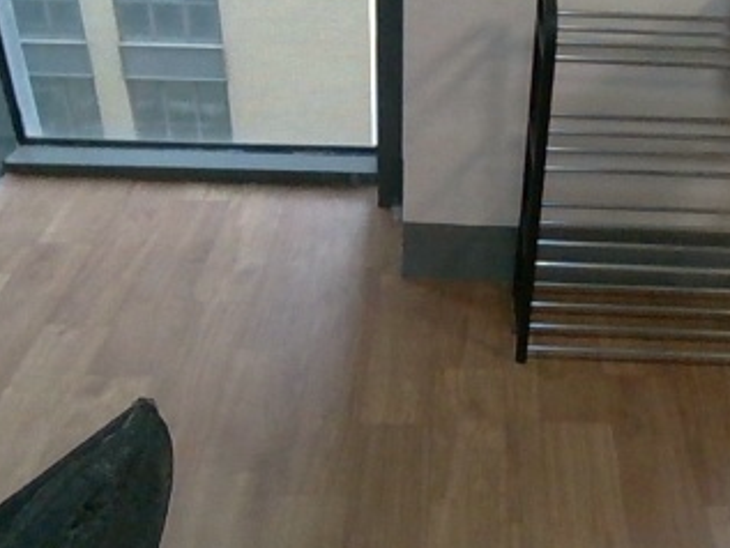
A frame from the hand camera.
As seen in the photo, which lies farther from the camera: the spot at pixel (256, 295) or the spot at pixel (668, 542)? spot at pixel (256, 295)
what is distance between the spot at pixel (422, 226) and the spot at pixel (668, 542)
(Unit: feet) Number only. 1.9
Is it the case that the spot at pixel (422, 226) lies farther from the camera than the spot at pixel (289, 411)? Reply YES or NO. YES
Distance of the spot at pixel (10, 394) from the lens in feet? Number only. 4.0
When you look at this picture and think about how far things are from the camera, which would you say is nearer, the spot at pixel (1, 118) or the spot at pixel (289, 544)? spot at pixel (289, 544)
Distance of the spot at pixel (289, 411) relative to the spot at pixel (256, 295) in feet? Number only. 0.8
